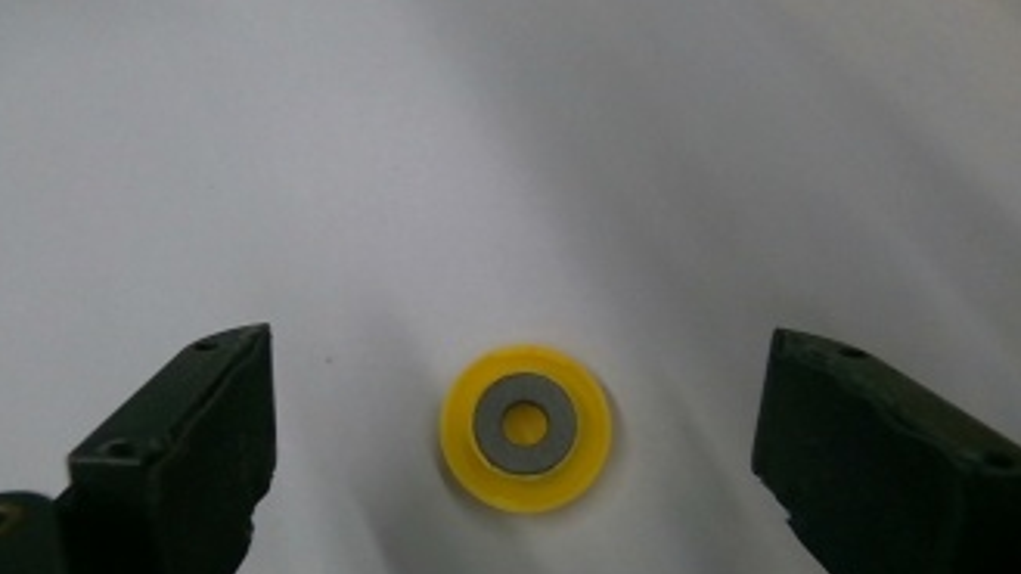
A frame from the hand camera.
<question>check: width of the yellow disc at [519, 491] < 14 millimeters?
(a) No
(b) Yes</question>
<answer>(a)</answer>
